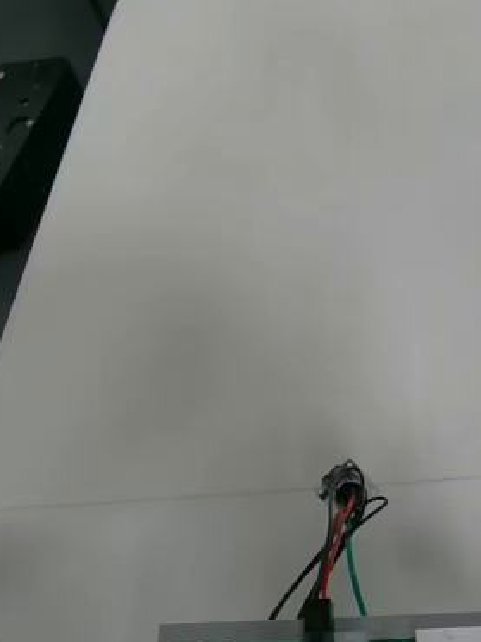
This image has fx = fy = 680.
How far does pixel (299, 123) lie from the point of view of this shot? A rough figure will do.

The depth is 80 cm.

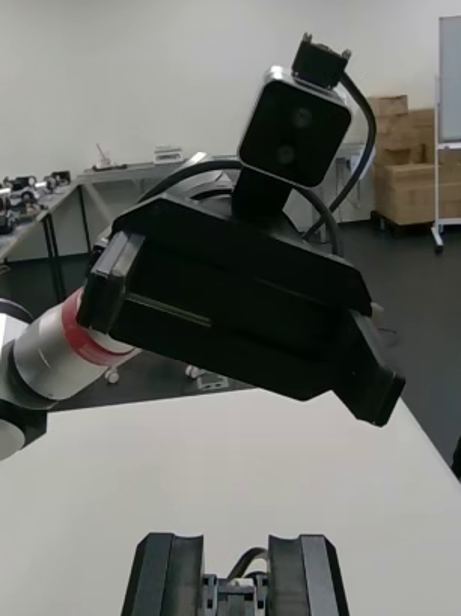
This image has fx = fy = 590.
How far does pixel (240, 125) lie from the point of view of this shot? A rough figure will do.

The depth is 497 cm.

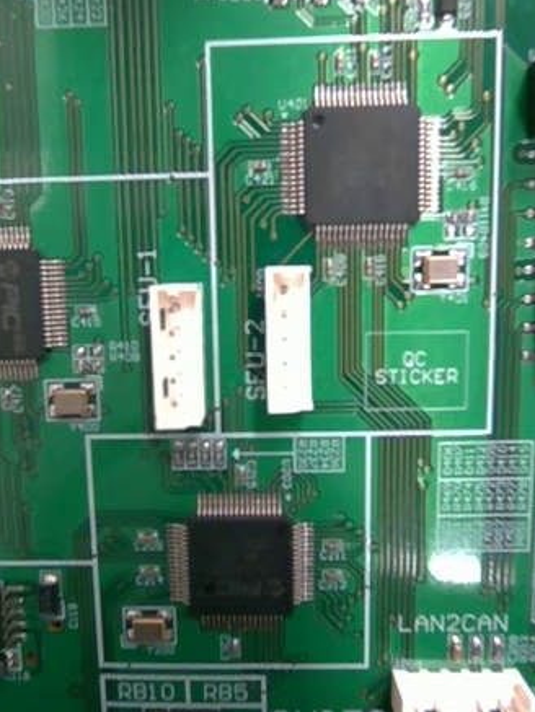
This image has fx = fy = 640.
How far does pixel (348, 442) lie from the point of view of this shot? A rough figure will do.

The depth is 6 cm.

